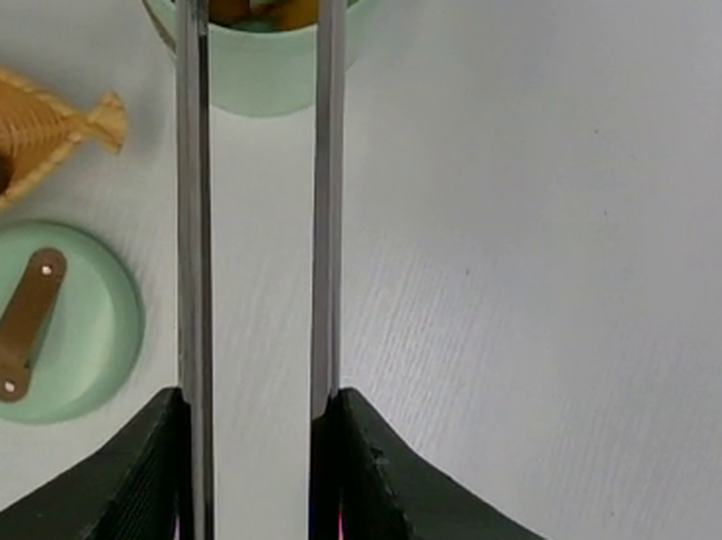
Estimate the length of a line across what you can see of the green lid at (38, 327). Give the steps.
Real span ≈ 10.3 cm
Edges: (38, 223), (38, 422)
Apparent span = 422 − 223 = 199 px
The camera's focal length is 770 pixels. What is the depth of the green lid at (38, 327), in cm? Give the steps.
Depth = focal length × real span / apparent span = 770 × 10.3 / 199 = 39.9 cm
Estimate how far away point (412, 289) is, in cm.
41.9
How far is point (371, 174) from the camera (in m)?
0.414
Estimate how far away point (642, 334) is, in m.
0.424
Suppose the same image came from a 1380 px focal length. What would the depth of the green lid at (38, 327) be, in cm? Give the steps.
Depth = focal length × real span / apparent span = 1380 × 10.3 / 199 = 71.4 cm
